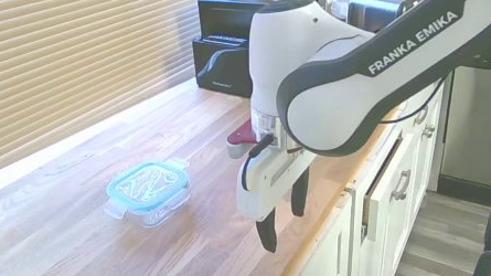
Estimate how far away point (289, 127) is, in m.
0.43
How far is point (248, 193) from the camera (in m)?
0.53
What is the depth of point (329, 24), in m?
0.49
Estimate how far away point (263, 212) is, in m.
0.55
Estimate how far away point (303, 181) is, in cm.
66.8
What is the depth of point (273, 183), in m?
0.56
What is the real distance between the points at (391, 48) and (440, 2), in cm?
5.2
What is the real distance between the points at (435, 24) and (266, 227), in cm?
36.8
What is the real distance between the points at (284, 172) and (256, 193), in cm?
6.5
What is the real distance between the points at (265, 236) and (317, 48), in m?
0.28
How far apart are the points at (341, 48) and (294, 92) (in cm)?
8.6
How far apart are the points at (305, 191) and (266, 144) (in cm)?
17.4
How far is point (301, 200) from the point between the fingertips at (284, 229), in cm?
5.2
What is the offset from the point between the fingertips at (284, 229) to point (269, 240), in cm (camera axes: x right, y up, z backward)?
-2.3, -0.2, 5.1
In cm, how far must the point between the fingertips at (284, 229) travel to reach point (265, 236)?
5.8
